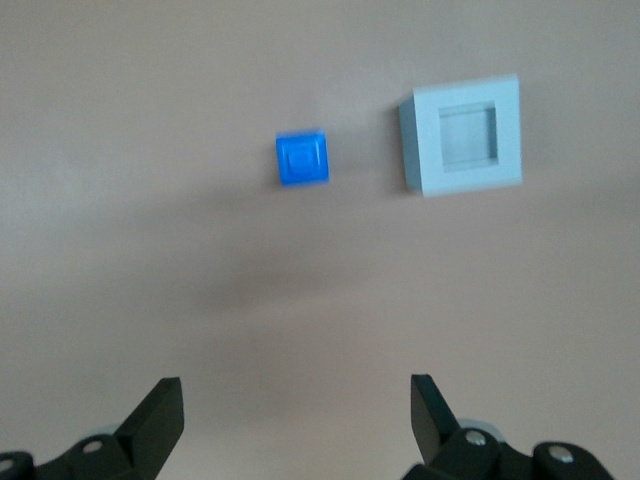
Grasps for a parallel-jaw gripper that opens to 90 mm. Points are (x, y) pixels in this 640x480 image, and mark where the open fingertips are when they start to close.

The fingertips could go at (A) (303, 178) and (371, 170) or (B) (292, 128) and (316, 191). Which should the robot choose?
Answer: B

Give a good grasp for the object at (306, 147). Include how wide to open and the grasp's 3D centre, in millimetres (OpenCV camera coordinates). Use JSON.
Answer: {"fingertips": [[270, 164], [338, 156]], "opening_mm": 66, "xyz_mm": [-19, -77, 369]}

